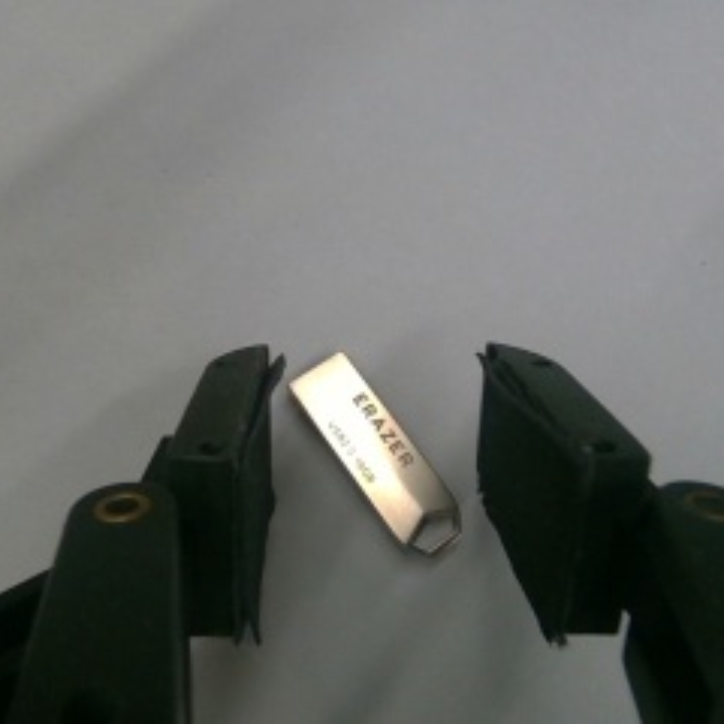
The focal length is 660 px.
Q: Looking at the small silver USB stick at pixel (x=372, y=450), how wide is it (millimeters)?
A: 11 mm
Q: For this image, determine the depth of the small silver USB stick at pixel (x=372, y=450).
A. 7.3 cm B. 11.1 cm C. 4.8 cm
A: B
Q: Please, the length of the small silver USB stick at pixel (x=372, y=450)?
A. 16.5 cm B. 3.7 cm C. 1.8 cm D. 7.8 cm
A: B
